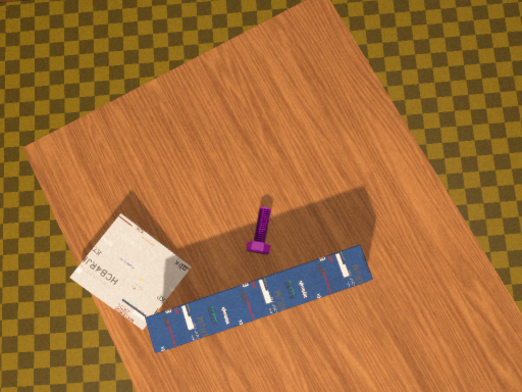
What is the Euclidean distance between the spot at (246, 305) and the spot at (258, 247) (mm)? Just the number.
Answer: 68
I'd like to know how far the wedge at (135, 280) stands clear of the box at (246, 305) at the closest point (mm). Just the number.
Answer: 6
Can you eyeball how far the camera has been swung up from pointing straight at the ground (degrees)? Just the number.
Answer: 11
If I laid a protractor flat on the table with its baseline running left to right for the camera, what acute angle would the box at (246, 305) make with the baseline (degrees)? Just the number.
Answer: 18
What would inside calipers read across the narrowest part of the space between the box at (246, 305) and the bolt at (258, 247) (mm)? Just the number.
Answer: 22
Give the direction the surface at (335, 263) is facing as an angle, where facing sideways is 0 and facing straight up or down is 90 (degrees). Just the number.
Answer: 90
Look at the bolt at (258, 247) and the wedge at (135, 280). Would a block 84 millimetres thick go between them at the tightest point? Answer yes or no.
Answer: no
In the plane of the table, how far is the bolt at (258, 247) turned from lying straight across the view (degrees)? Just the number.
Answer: 80
